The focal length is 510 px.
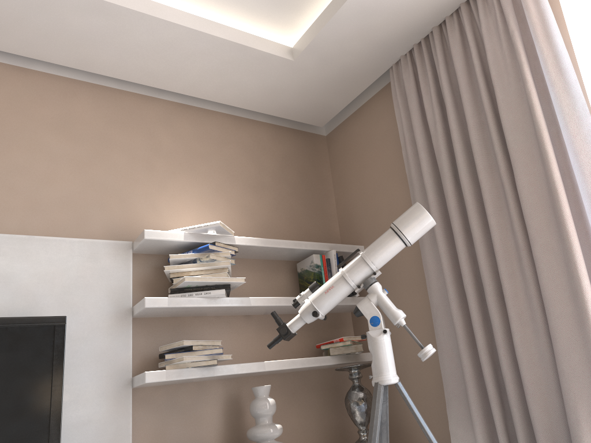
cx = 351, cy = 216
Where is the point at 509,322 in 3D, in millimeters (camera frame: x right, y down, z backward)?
(642, 431, -2058)

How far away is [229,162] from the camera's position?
10.2ft

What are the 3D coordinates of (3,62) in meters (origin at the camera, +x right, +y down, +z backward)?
(-1.73, -0.77, -2.52)

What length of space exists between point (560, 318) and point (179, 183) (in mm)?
2072

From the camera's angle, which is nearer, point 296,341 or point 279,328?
point 279,328

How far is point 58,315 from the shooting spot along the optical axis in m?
2.23

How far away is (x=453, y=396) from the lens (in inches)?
92.3

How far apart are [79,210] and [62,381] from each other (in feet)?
2.77

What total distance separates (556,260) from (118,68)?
235cm

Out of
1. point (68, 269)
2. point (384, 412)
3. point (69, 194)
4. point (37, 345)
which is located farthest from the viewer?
point (69, 194)

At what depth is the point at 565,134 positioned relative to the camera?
2018mm

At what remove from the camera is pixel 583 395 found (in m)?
1.75

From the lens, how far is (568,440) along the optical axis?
1.82 m

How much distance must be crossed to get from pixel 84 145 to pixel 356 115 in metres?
1.64

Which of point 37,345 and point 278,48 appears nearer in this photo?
point 37,345

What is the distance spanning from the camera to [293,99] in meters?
3.18

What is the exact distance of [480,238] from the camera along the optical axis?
2266 mm

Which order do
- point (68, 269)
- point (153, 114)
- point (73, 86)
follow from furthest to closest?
point (153, 114) → point (73, 86) → point (68, 269)

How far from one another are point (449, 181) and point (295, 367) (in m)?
1.23

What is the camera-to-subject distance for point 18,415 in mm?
1919

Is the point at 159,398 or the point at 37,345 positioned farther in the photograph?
the point at 159,398

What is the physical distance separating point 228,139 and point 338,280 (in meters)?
1.55

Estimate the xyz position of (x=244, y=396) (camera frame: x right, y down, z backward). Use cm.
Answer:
(-56, 94, -264)
